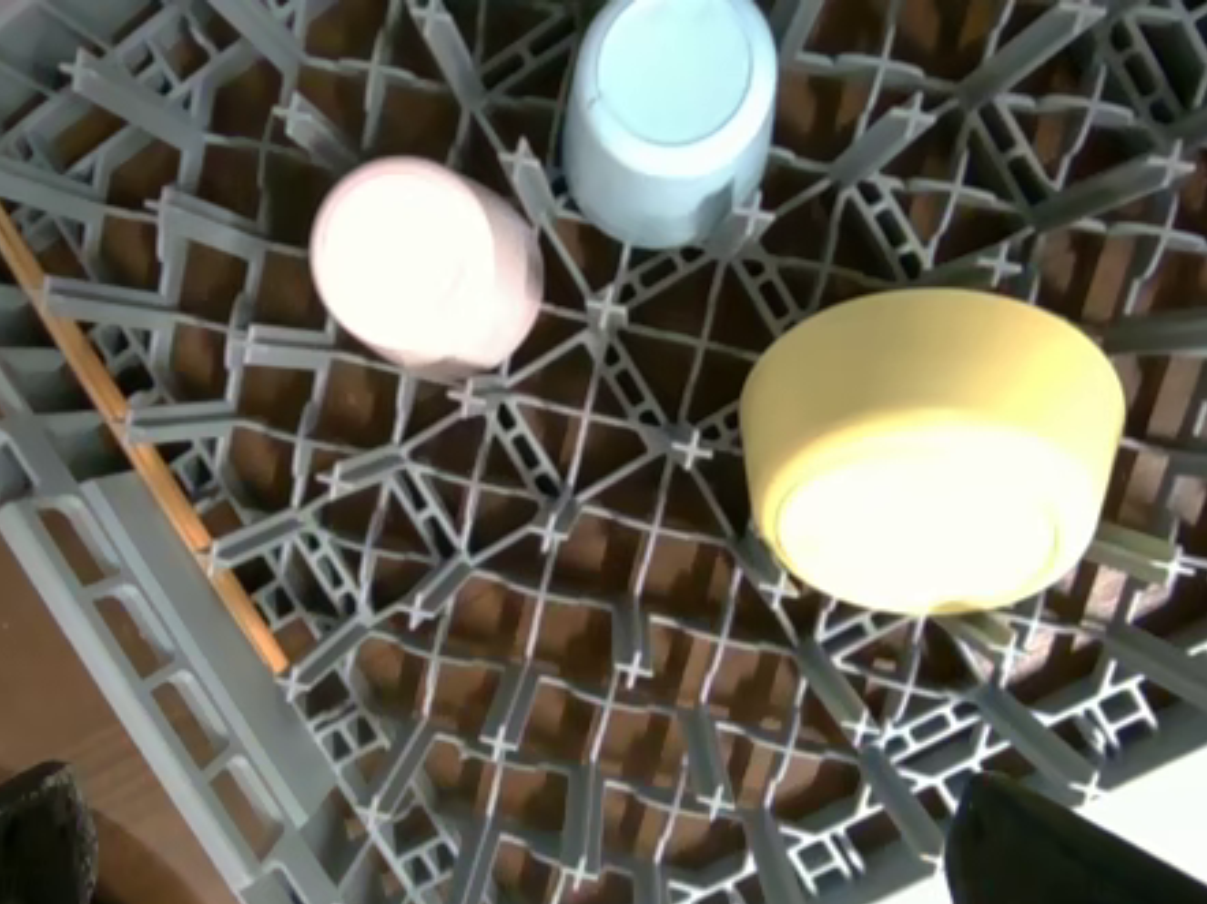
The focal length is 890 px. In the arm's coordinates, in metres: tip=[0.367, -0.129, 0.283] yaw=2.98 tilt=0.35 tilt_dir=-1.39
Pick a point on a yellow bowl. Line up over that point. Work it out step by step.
Yellow bowl: at (935, 400)
Going straight down, the gripper lands at: (588, 507)
Error right in the picture: about 0.099 m
Error up in the picture: about 0.046 m
Picture right, in the arm's axes = (cos(yaw), sin(yaw)) = (cos(2.98), sin(2.98)) = (-0.987, 0.161)
Picture up, in the arm's axes = (-sin(yaw), cos(yaw)) = (-0.161, -0.987)
Move = error right * picture right + error up * picture up = 0.099 * (-0.987, 0.161) + 0.046 * (-0.161, -0.987) = (-0.105, -0.029) m
Target = tip + move = (0.367, -0.129) + (-0.105, -0.029) = (0.262, -0.158) m
Length of the move = sqrt((-0.105)^2 + (-0.029)^2) = 0.109 m
Lined up before moving (within 0.02 m)? 0.109 >= 0.02, so no
